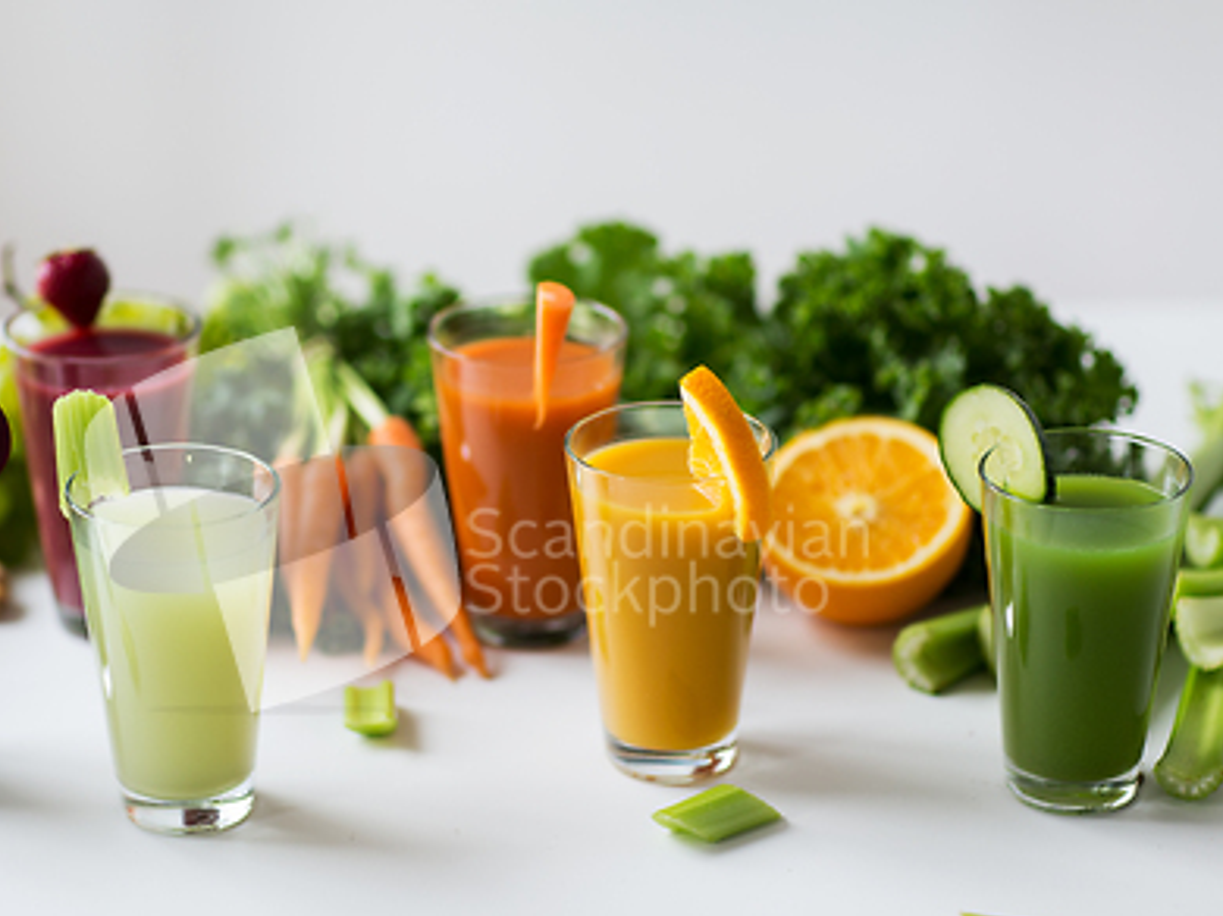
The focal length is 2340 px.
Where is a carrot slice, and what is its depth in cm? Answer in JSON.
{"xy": [550, 340], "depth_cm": 95.4}
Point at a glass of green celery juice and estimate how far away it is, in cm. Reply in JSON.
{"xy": [180, 625], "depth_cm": 85.4}
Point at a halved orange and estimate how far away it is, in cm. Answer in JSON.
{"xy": [863, 522], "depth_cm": 100.8}
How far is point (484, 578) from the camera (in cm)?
103.1
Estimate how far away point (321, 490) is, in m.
1.064
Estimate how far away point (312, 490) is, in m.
1.061
